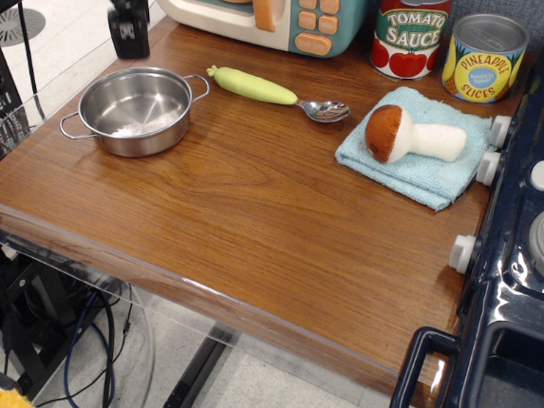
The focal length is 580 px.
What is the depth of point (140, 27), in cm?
46.1
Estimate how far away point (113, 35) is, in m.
0.462
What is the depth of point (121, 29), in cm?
45.0
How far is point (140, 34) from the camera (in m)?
0.465
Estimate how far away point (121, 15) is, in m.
0.444
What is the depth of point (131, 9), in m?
0.449
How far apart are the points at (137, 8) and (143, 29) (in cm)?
1.7
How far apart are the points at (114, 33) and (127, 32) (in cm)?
1.6
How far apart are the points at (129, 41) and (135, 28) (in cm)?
2.0
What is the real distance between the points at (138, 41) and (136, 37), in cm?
0.4
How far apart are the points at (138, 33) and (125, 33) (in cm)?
1.4
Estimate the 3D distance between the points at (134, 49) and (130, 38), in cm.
1.1
